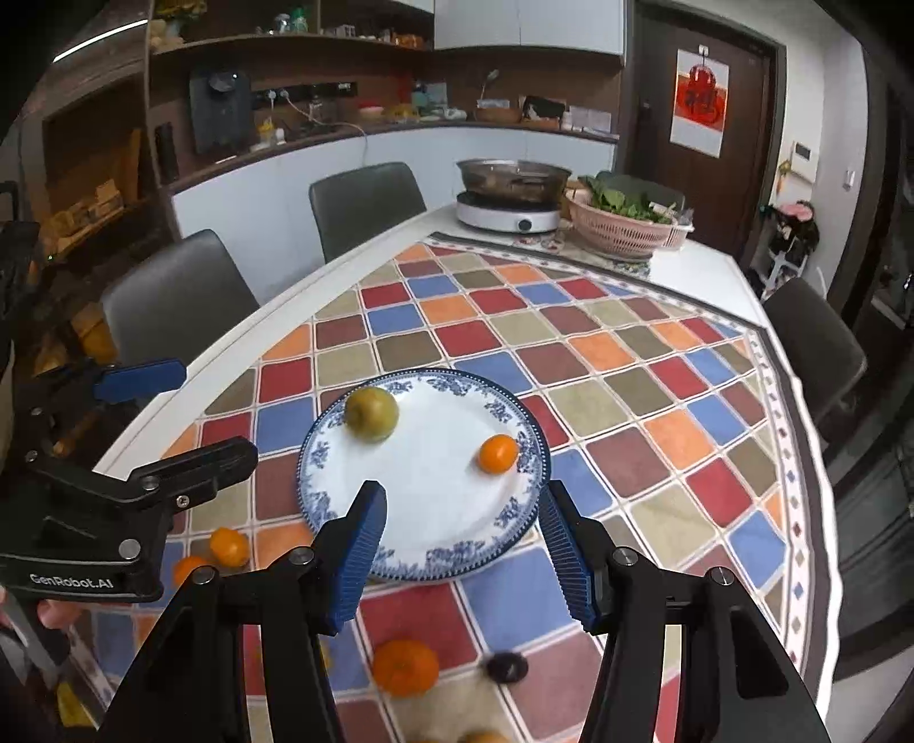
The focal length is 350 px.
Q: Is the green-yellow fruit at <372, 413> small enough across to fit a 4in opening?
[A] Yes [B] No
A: A
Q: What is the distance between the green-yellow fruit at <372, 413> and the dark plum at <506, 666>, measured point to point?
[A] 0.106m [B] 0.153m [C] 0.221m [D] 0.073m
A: C
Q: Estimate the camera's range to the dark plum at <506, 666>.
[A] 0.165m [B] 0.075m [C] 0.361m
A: A
